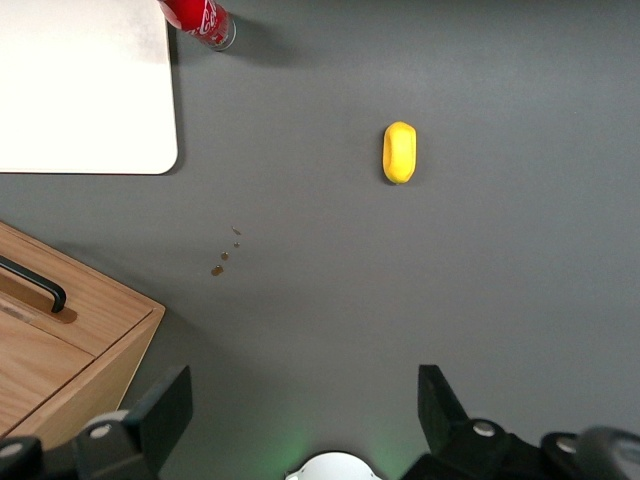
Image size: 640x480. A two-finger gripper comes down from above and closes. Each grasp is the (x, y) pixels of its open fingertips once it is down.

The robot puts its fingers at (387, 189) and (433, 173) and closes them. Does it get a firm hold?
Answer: No

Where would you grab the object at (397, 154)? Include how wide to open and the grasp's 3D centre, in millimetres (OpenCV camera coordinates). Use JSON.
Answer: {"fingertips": [[376, 153], [419, 152]], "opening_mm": 60, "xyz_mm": [102, -122, 537]}

